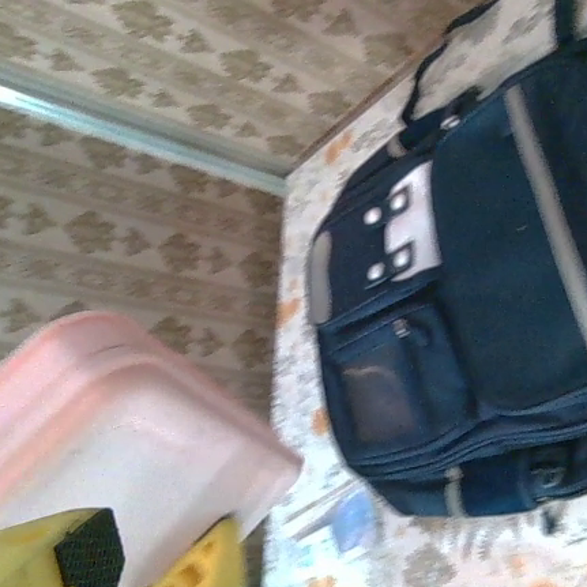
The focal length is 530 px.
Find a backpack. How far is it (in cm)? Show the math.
Position in the image: (552, 282)
Edges: (551, 55), (551, 500)
Size in pixels = 500 - 55 = 445 px
Real size: about 32.0 cm
Distance from the camera = focal length * real size / size in pixels = 530 * 32.0 / 445 = 38.1 cm
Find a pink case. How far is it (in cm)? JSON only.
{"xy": [94, 416], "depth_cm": 13.9}
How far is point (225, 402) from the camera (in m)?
0.192
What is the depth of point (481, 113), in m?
0.413
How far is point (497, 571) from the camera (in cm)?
45.5
